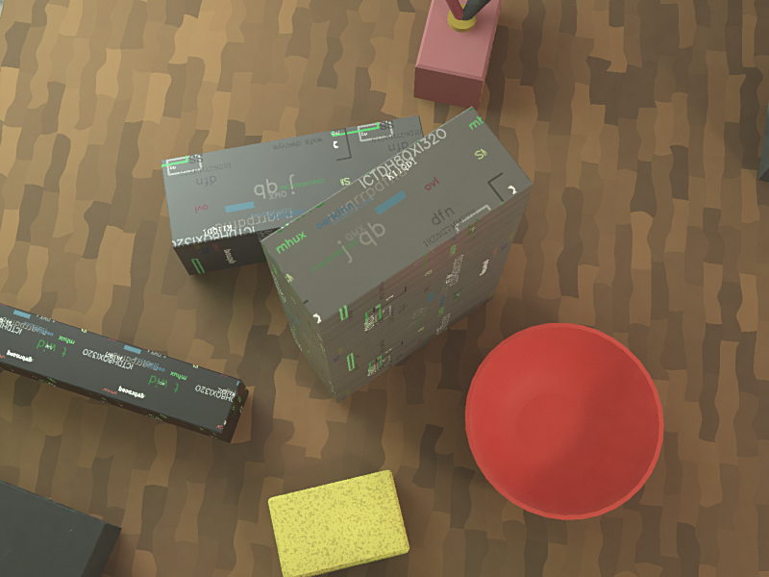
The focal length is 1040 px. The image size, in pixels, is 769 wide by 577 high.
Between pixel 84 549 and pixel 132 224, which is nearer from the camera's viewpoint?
pixel 84 549

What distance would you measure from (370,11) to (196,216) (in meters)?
0.25

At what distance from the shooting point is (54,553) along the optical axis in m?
0.69

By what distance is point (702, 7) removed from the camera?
0.87 meters

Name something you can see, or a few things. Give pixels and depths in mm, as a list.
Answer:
- sponge (338, 525): 720 mm

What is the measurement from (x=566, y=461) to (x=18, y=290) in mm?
433

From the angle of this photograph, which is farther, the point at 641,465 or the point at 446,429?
the point at 446,429

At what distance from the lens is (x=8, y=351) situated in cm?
73.7

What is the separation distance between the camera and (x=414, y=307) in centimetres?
65.7

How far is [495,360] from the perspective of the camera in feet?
2.42

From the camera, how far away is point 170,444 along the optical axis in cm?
76.2

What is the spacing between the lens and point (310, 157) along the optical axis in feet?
2.48

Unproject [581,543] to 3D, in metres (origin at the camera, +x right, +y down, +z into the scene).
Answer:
(0.140, 0.182, 0.741)

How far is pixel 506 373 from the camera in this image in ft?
2.48

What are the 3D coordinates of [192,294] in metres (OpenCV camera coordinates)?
(-0.147, 0.005, 0.795)

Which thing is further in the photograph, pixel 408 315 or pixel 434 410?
pixel 434 410

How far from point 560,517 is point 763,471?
0.17 meters

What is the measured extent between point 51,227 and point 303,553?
32.2 cm
